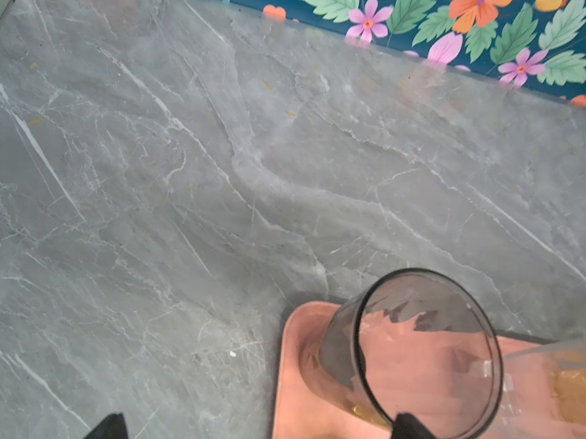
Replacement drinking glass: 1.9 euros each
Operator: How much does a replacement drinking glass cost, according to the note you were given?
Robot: A replacement drinking glass costs 1.9 euros.
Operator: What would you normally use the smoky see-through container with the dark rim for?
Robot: Holding drinks
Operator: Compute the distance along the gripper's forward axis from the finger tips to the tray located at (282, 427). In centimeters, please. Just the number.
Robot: 11.8
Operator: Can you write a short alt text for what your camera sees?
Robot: A grey marble-look surface seen from above, with a tinted glass on a coral tray and a floral pattern along the top edge.
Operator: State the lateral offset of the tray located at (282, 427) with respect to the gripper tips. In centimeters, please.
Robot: right: 1.8
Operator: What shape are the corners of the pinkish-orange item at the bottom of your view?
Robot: The corner that can be seen is rounded.
